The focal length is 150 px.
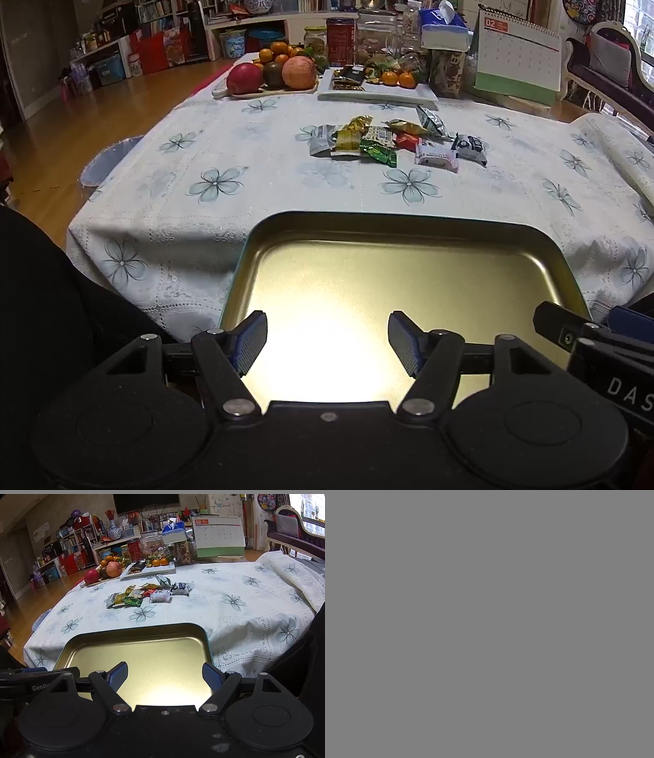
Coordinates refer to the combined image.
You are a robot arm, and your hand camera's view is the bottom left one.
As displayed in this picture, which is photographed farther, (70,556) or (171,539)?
(70,556)

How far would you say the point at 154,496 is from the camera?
2116 mm

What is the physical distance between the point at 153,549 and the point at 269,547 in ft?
7.329

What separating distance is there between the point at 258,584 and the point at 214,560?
0.967 feet

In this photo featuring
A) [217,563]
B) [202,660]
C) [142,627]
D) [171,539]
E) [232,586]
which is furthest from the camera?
[217,563]

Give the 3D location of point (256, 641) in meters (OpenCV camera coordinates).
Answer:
(0.206, 0.034, 0.301)

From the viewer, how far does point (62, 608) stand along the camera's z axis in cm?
55.4

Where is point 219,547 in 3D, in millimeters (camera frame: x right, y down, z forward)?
(250, -382, 626)

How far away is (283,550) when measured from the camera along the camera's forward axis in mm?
1886

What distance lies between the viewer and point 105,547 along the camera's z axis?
2330mm

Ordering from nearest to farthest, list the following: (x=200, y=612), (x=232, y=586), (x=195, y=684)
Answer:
(x=195, y=684)
(x=200, y=612)
(x=232, y=586)

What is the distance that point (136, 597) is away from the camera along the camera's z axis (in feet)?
1.537

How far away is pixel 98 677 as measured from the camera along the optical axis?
0.253 feet

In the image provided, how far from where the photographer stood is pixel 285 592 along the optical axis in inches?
15.12

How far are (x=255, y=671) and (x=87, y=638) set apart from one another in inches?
15.33

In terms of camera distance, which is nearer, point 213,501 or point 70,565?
point 213,501

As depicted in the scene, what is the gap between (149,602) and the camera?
450mm

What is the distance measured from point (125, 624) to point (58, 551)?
138.39 inches

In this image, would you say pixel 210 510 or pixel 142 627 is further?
pixel 210 510

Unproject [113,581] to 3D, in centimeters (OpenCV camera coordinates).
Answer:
(-24.7, -21.4, 65.6)

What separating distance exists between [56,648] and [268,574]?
82.0 centimetres

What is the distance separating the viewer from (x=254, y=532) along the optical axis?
6.385 ft

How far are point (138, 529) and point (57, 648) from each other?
281.7 cm
